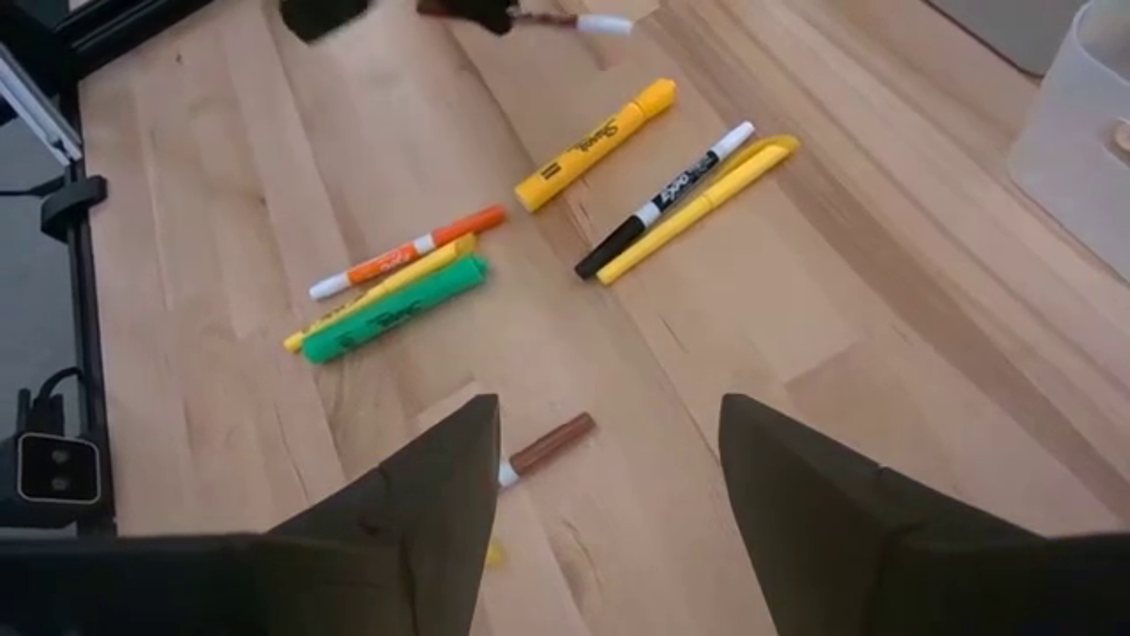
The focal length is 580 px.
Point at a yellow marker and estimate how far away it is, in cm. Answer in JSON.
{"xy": [548, 182], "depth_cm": 34.8}
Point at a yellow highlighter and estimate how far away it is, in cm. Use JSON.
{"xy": [461, 248], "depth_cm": 35.2}
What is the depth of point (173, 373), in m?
0.38
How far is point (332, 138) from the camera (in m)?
0.43
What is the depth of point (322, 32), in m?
0.26
